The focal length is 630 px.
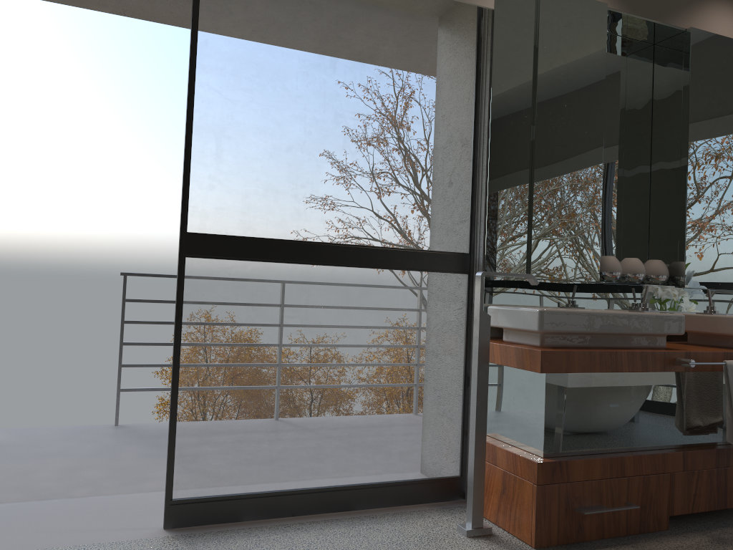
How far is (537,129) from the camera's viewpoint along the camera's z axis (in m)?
2.85

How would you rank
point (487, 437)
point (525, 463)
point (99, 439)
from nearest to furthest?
point (525, 463) → point (487, 437) → point (99, 439)

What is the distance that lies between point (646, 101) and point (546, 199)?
107 cm

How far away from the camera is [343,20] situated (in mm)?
7992

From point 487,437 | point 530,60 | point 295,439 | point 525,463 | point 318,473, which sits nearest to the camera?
point 525,463

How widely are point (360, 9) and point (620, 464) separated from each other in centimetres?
688

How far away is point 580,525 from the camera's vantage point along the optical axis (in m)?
2.34

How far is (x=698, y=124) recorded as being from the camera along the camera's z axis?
3.24 metres

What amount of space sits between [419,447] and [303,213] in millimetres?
3445

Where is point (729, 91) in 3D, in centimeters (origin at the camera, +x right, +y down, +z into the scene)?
(190, -93, 333)

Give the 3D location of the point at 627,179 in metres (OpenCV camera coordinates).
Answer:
(1.38, -0.47, 3.36)

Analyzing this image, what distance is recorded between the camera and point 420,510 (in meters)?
2.61

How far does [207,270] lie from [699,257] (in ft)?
10.9

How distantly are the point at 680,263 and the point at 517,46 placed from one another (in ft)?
4.54

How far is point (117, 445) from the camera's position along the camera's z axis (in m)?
3.45

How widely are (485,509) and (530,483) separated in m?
0.34

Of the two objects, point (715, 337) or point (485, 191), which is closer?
point (485, 191)

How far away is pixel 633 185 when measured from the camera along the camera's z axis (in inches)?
133

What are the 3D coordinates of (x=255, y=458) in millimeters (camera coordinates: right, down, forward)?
(-1255, 2141, 7156)

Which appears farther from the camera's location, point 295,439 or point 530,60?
point 295,439

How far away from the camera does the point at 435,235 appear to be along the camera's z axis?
24.0ft

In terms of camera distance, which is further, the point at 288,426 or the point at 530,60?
the point at 288,426

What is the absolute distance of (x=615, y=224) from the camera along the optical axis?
10.9 ft
